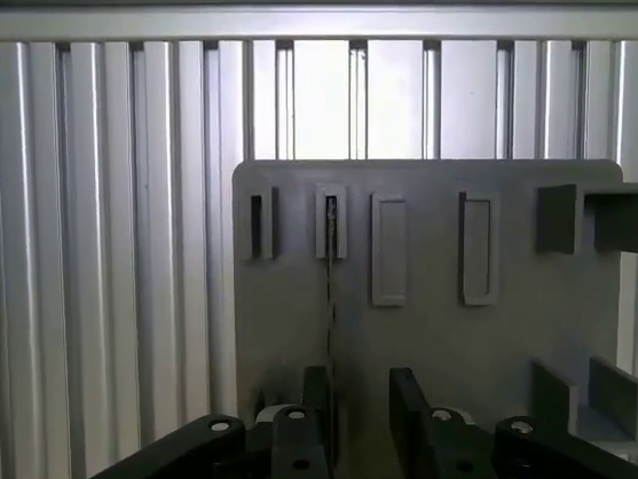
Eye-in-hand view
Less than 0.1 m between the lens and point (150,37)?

nope

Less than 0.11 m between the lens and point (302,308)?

nope

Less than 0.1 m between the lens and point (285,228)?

nope

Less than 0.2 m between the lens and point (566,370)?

nope

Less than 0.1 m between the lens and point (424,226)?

nope

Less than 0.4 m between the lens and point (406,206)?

yep

